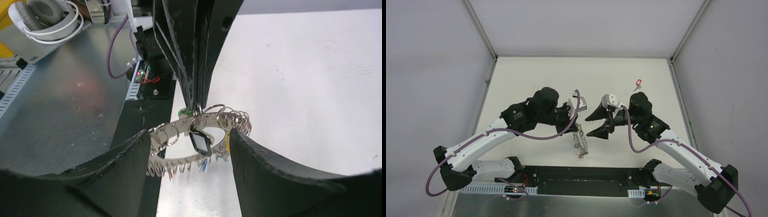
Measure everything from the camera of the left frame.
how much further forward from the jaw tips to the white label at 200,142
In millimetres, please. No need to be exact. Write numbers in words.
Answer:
Eight millimetres
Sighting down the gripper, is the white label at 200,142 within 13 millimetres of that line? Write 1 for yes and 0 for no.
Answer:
0
